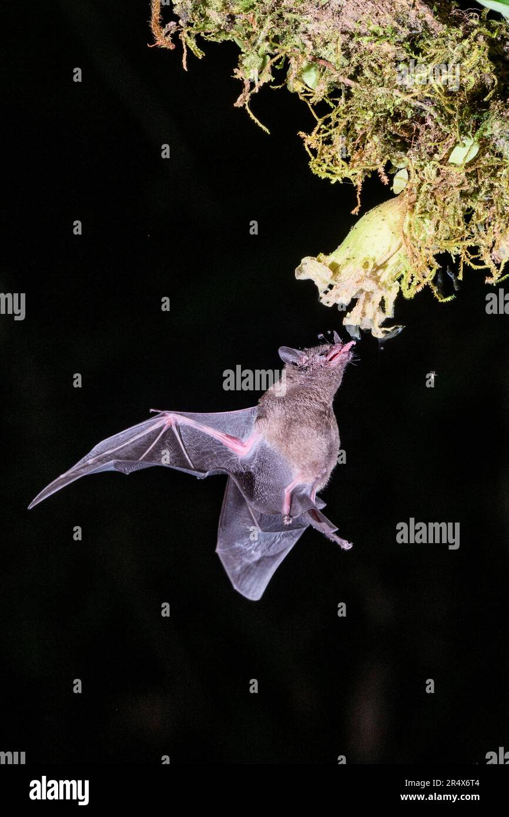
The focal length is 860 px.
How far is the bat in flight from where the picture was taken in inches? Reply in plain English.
Somewhere near 13.2 in.

